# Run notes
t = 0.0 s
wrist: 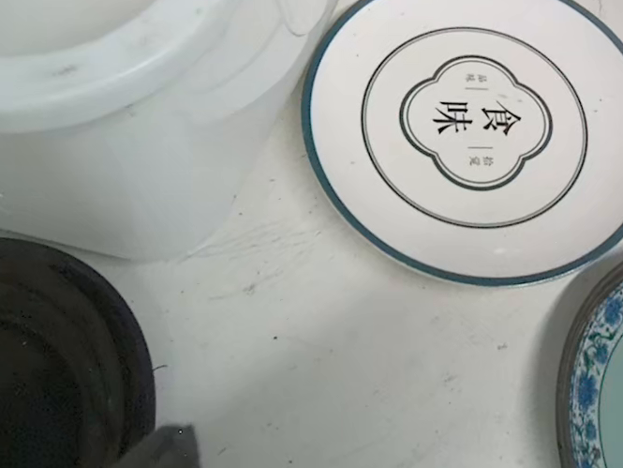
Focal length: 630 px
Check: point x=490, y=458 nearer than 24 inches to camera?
yes
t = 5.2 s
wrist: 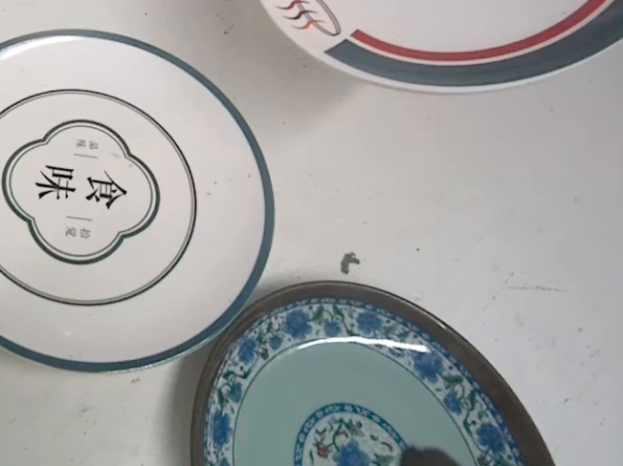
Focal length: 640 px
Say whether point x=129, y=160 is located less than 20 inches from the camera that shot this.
yes
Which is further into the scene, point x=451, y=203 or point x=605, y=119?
point x=605, y=119
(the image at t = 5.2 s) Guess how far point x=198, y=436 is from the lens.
around 10.5 inches
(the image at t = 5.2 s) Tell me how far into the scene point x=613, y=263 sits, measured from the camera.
around 16.6 inches
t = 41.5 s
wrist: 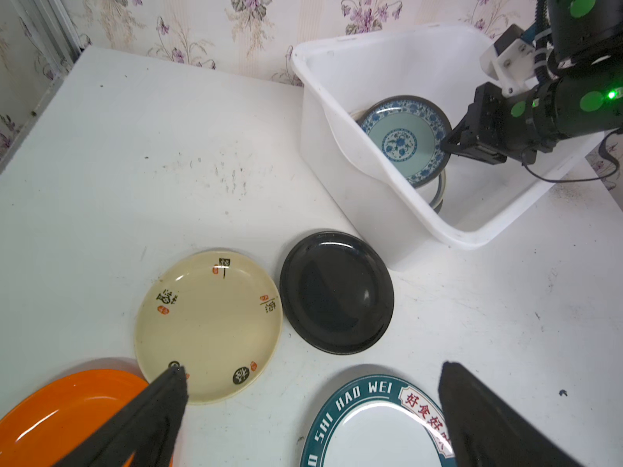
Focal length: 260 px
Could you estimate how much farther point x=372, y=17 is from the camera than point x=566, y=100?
around 10.2 inches
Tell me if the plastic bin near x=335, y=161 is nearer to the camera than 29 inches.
yes
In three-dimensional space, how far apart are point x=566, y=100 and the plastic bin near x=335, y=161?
around 9.4 inches
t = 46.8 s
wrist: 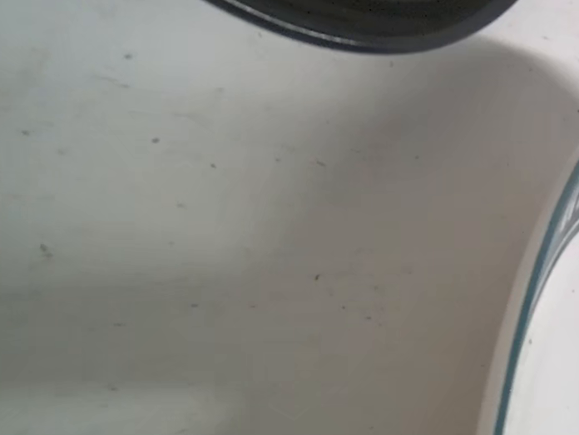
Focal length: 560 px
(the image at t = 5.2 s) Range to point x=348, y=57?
around 11.9 inches
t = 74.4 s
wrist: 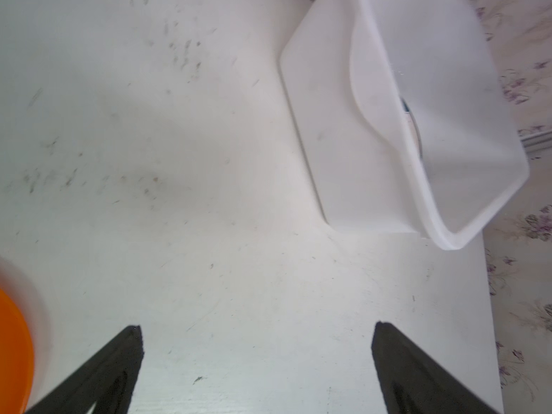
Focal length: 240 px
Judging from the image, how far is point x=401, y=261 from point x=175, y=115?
around 16.7 inches
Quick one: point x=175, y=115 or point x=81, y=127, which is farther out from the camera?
point x=175, y=115
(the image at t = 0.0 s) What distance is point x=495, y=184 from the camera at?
around 12.0 inches
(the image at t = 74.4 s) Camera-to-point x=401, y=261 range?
around 17.4 inches
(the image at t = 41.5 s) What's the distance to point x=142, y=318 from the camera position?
around 11.1 inches
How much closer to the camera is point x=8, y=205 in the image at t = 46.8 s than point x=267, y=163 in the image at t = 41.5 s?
12.6 inches
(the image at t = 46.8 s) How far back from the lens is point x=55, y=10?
around 4.4 inches
